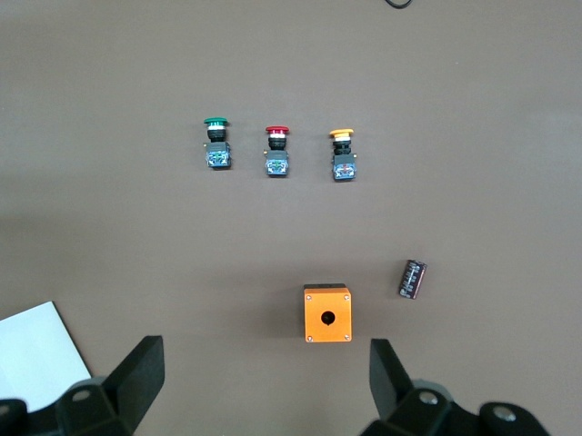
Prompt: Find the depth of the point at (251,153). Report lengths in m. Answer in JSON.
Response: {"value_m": 0.593}

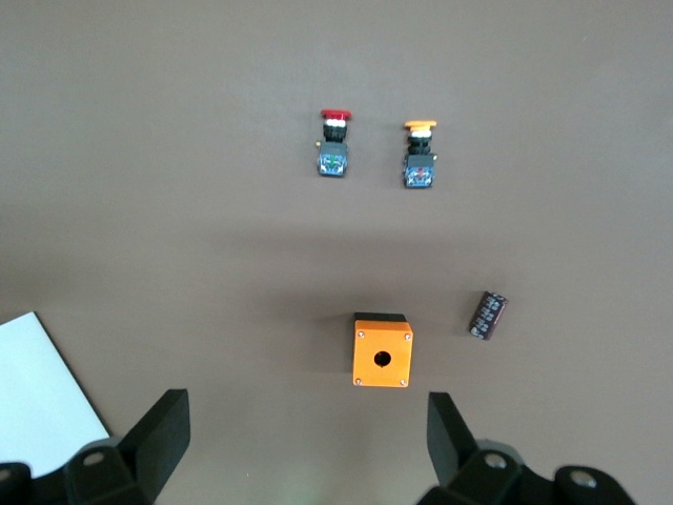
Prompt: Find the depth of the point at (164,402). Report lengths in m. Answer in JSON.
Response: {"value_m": 0.136}

